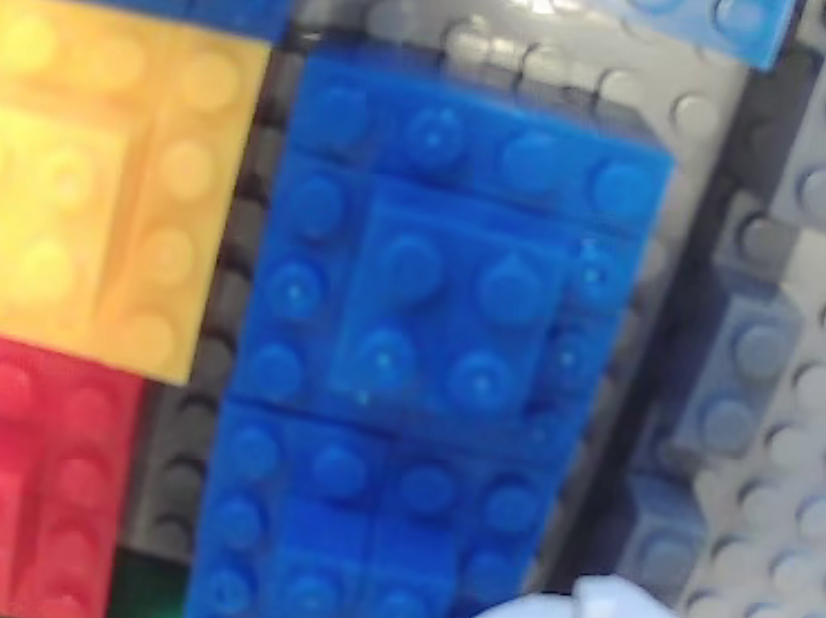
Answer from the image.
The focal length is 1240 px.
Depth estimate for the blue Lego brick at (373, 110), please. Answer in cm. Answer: 9.7cm.
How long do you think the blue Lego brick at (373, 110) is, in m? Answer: Roughly 0.032m.
